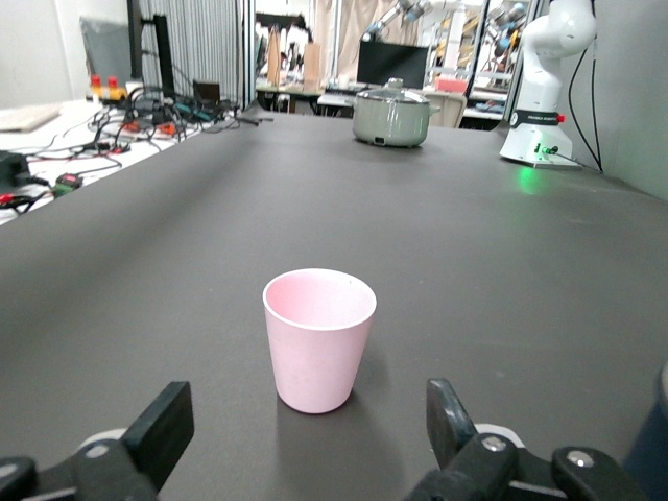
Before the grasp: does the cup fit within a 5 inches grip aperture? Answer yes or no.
Yes.
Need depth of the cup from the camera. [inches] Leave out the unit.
9.8
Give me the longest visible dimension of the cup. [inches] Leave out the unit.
4.0
